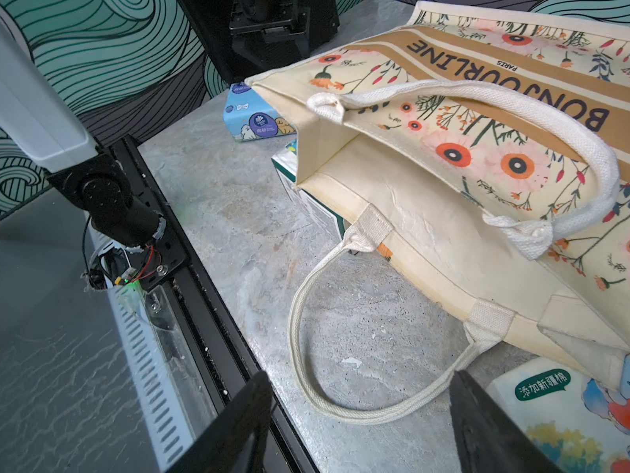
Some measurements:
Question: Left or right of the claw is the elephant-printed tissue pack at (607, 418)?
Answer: Right

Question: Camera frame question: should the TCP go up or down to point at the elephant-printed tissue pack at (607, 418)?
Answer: Down

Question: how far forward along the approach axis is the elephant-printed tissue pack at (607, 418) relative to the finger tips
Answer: 0.060 m

